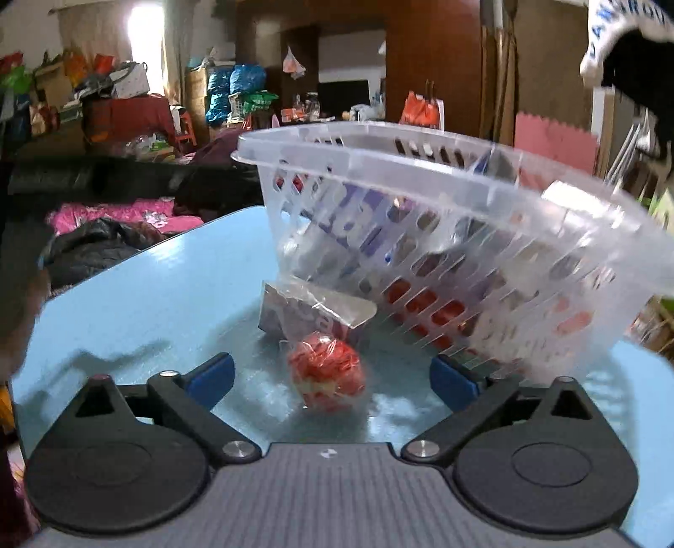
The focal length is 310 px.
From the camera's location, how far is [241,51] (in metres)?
2.772

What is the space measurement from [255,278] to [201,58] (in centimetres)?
391.5

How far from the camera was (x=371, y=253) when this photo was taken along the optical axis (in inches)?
6.72

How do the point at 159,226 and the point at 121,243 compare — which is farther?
the point at 159,226

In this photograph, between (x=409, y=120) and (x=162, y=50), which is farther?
(x=162, y=50)

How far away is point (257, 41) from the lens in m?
2.606

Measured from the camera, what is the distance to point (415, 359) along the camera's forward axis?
0.634 ft

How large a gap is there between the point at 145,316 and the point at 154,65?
3.833m

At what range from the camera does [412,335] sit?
185 millimetres

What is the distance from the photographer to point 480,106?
180.9 cm

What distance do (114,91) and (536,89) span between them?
3692 millimetres

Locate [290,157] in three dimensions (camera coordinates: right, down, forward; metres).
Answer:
(-0.023, -0.066, 0.156)

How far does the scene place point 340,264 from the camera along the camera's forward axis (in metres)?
0.191

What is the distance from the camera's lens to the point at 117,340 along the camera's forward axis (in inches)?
8.01

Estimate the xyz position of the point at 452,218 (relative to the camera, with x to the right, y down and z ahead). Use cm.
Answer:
(5.1, -2.8, 12.8)

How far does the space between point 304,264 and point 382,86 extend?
299.5 cm

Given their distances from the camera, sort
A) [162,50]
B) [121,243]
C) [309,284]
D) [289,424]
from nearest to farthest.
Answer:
[289,424], [309,284], [121,243], [162,50]

